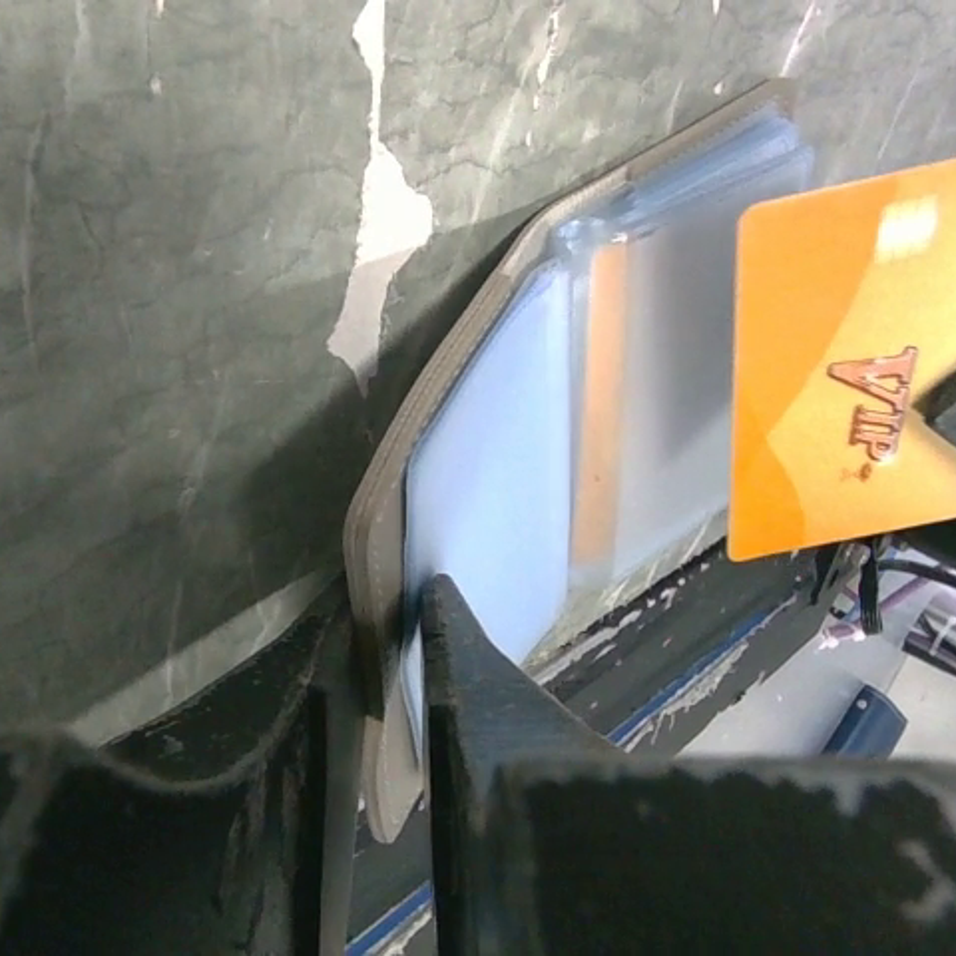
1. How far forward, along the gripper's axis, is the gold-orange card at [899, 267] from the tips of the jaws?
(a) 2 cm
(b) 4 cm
b
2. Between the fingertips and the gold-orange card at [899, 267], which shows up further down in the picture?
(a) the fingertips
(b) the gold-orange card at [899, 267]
a
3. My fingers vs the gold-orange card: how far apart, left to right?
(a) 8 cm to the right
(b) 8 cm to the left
a
